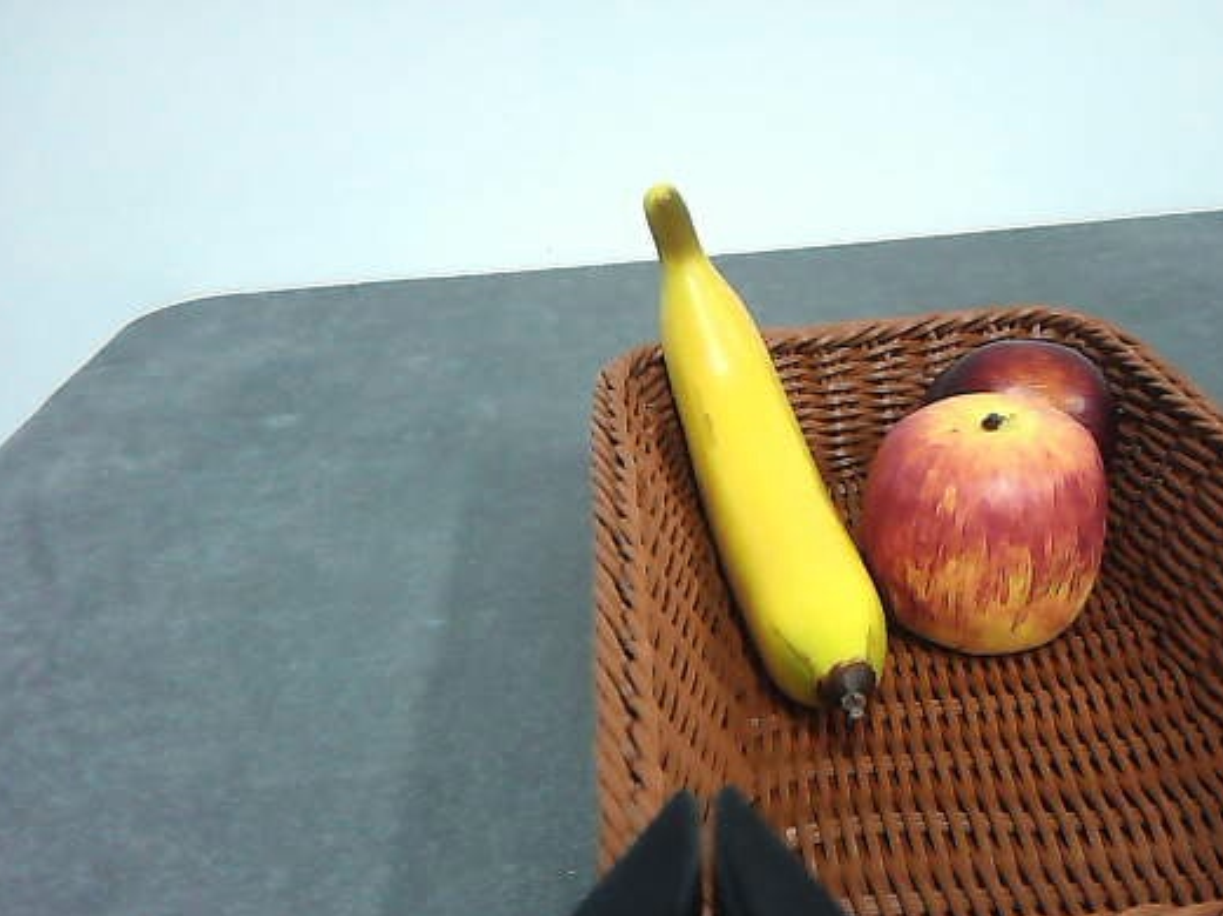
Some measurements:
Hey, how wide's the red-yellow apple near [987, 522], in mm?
69
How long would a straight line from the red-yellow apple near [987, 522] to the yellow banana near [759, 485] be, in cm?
7.0
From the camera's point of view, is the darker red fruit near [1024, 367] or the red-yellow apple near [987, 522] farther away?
darker red fruit
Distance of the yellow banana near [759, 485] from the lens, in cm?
32.3
